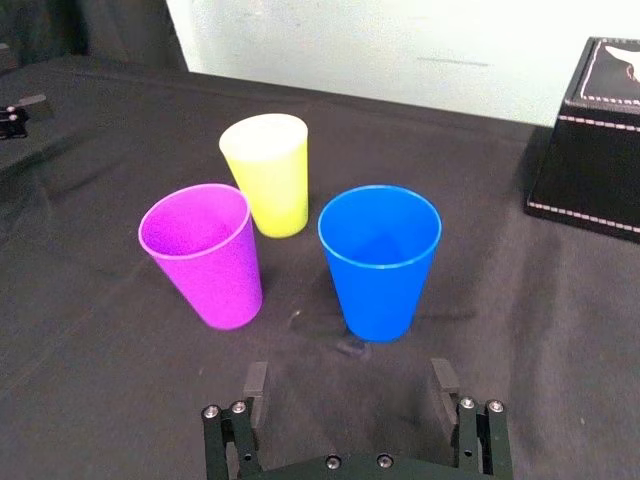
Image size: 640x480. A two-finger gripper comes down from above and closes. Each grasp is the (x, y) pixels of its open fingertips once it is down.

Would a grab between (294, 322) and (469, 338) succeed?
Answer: No

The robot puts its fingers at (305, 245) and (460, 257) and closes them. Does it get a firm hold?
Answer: Yes

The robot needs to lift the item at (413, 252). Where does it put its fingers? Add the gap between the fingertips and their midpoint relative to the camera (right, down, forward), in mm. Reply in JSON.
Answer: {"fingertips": [[305, 261], [456, 262]], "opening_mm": 85, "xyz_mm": [31, 9, 223]}

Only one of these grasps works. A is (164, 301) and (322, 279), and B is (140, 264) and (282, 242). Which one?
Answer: B

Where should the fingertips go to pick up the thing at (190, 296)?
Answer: [[141, 281], [273, 227]]

